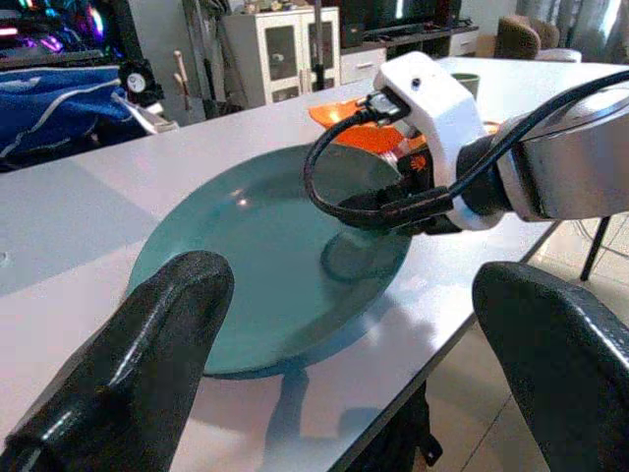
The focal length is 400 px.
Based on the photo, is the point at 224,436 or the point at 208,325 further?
the point at 224,436

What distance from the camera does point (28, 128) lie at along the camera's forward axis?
70.3 centimetres

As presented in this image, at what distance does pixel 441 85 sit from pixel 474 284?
0.149 m

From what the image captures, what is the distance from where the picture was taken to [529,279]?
3.21 inches

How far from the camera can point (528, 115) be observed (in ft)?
0.615

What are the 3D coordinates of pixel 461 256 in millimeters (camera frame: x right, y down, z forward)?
(129, 18, 363)

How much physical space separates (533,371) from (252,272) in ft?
0.757

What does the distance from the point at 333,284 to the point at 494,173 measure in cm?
12.1

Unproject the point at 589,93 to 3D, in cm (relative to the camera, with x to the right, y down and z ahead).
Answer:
(12.1, -6.4, 17.7)

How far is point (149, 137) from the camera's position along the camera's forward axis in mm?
747

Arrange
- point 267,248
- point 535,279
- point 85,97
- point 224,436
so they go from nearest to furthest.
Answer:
point 535,279 → point 224,436 → point 267,248 → point 85,97

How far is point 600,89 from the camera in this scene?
0.580 ft

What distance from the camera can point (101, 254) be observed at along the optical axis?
395 millimetres

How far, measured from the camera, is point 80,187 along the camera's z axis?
550 millimetres

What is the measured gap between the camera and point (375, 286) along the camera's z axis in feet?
0.780

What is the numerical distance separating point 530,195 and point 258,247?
0.629 feet

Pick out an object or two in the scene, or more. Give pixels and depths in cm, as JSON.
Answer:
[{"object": "plate", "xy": [246, 236], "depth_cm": 32.4}]

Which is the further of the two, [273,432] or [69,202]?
[69,202]
